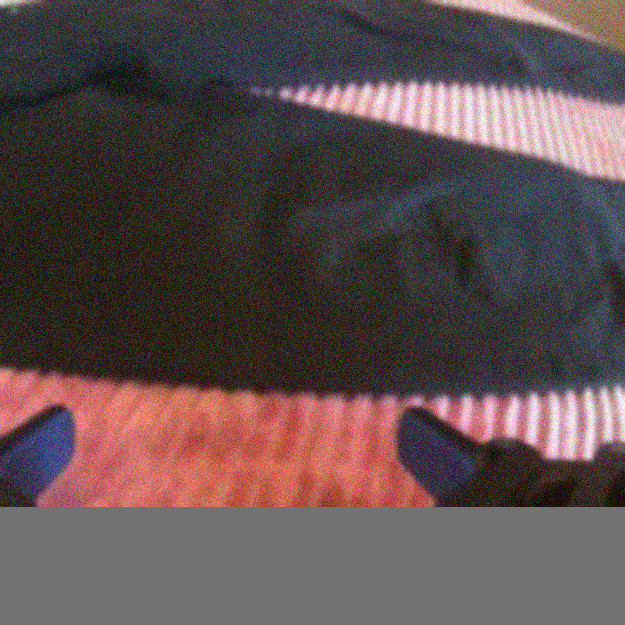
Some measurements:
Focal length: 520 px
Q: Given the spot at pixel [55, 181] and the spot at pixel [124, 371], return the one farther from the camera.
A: spot at pixel [55, 181]
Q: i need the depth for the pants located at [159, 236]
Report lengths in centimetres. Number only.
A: 27.3
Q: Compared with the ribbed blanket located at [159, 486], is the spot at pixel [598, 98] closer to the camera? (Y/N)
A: N.
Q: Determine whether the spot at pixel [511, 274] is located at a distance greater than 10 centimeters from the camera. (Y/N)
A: Y.
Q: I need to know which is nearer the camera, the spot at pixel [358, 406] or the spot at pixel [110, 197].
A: spot at pixel [358, 406]
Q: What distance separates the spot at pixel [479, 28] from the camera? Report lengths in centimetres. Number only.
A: 53.0
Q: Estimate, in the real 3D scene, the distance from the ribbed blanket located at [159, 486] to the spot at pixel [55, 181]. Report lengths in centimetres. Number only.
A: 19.7
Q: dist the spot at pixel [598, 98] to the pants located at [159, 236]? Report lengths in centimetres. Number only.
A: 46.8
